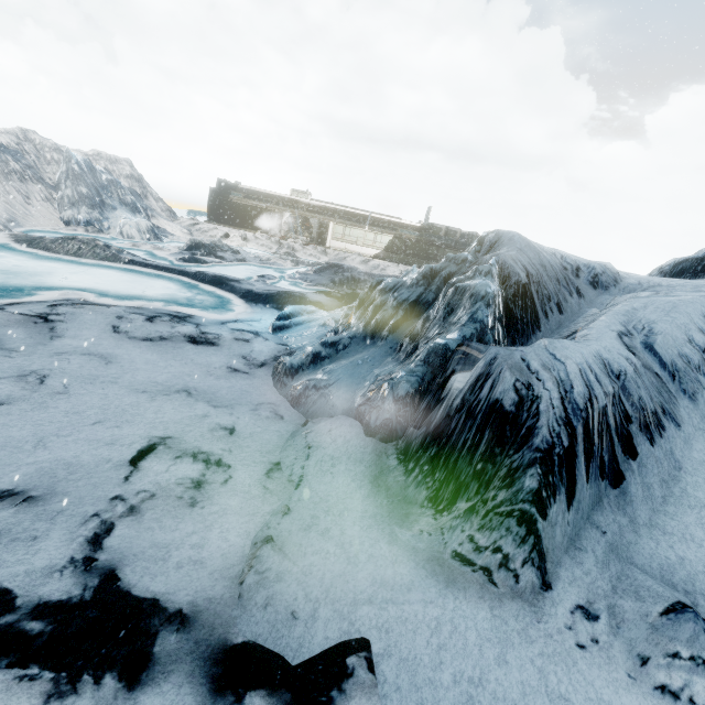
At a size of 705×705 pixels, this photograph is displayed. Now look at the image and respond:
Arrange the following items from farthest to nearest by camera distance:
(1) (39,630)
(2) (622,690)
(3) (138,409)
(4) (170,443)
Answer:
(3) (138,409), (4) (170,443), (1) (39,630), (2) (622,690)

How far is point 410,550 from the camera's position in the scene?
15.2 feet

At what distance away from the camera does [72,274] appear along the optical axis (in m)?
16.5

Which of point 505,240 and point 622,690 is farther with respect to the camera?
point 505,240

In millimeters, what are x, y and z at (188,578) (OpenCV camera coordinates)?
(-2007, 2777, 4324)

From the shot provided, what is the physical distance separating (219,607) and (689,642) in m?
4.58

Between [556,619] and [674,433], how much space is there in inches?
132

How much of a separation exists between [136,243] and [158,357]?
61.4ft

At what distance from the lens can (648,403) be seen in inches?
199

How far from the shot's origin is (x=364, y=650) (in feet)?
11.6

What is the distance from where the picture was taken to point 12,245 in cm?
1831

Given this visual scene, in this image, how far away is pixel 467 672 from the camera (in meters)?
3.28

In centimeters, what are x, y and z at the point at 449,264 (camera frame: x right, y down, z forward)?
(273, -245, 988)

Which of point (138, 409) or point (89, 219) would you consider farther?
point (89, 219)

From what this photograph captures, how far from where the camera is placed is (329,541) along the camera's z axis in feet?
16.2

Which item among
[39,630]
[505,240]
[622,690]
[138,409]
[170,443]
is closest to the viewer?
[622,690]

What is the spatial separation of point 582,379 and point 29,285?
1873 centimetres

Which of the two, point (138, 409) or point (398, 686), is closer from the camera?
point (398, 686)

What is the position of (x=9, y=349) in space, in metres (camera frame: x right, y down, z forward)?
(-8.37, -0.07, 8.60)

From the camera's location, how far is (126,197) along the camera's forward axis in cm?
3014

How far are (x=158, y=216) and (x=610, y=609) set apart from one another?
3978 centimetres

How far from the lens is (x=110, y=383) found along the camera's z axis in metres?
8.09

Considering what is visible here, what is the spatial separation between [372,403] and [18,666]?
5.59m
